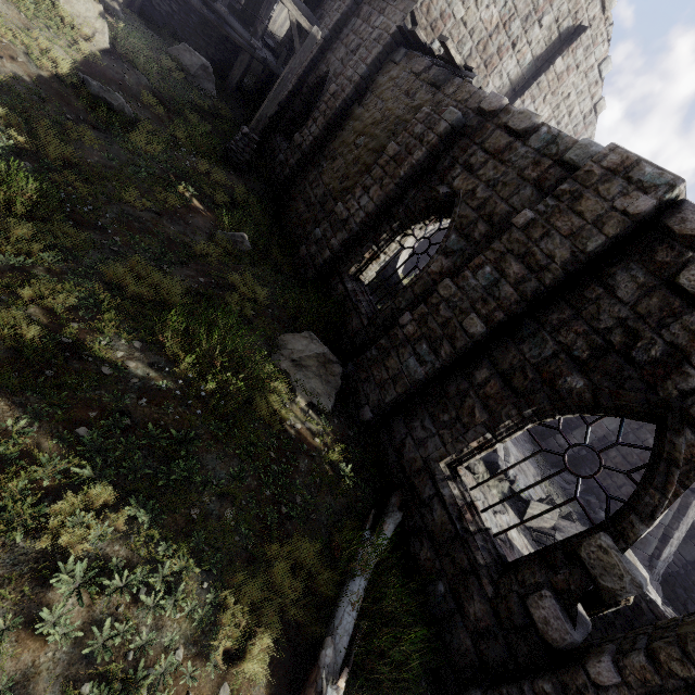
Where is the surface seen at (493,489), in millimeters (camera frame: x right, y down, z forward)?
(4085, 3963, 9719)

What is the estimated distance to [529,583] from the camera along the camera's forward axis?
4.60 meters

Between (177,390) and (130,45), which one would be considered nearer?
(177,390)

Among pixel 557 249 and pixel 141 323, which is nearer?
pixel 141 323

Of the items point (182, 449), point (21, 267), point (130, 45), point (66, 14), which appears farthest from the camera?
point (130, 45)

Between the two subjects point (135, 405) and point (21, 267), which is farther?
point (21, 267)

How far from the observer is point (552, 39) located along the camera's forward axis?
12109mm

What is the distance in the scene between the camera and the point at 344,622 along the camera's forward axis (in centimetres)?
396

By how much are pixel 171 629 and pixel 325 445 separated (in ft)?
10.6

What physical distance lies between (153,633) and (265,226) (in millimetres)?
10956

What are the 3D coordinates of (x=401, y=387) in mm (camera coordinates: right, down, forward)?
(1003, 740, 6484)

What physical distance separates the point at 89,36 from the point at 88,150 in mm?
4655

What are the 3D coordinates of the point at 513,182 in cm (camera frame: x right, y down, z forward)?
(311, -309, 654)

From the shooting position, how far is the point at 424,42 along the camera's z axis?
379 inches

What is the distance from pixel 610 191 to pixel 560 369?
2.67 meters

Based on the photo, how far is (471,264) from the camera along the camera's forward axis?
6.23 meters

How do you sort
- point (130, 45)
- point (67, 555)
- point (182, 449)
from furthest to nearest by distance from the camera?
point (130, 45) → point (182, 449) → point (67, 555)

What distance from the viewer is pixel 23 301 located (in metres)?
4.29

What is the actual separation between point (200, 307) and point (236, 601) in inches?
177

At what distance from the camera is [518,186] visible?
21.1ft

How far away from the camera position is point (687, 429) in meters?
4.03

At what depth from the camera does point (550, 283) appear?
5258mm

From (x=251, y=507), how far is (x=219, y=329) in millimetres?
2534
